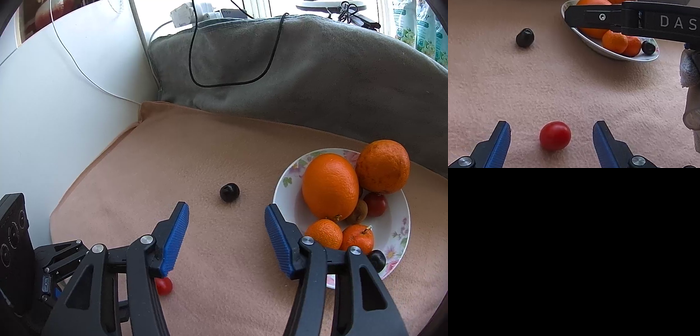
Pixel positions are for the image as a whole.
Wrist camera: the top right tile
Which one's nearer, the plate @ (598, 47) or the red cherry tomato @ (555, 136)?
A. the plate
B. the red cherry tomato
B. the red cherry tomato
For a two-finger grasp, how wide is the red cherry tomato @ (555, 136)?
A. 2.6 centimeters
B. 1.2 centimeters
A. 2.6 centimeters
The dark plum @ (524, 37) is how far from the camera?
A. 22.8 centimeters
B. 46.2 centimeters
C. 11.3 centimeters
A. 22.8 centimeters
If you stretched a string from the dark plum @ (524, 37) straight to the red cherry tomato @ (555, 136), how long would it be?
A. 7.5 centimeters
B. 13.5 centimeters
B. 13.5 centimeters
